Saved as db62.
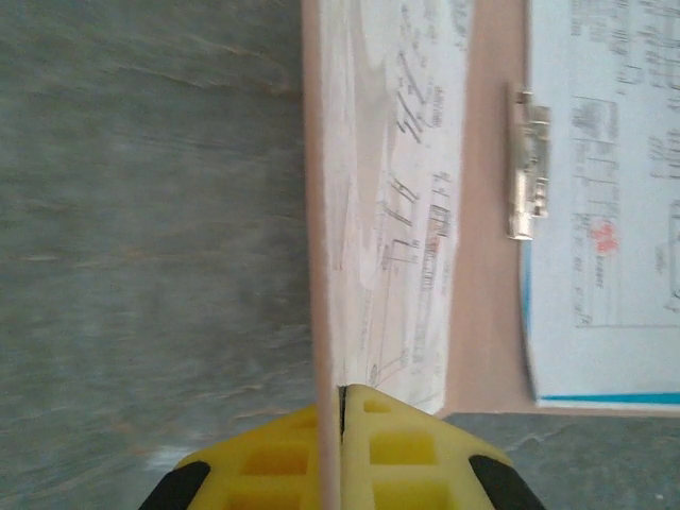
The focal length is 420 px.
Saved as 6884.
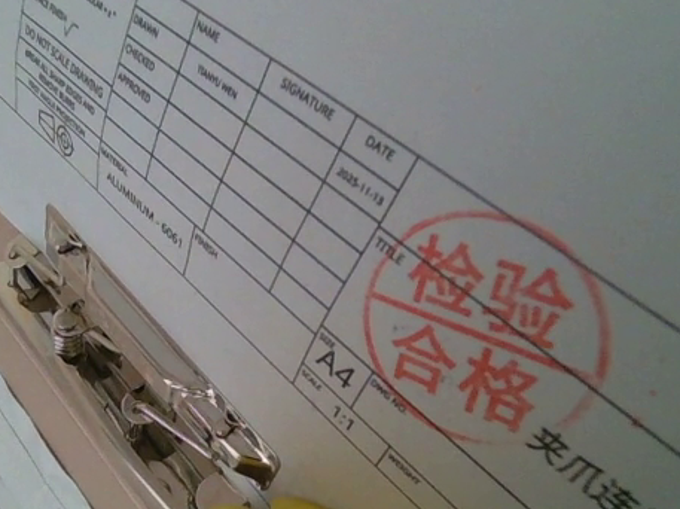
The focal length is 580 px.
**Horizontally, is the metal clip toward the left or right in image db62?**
Right.

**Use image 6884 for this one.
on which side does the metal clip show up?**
Left.

